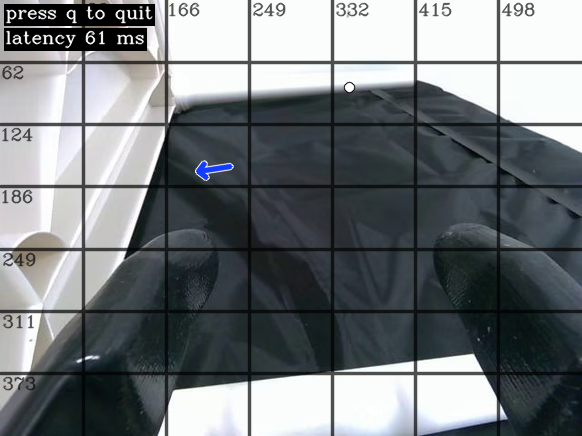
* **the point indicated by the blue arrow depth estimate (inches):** 16
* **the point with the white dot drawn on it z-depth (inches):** 23
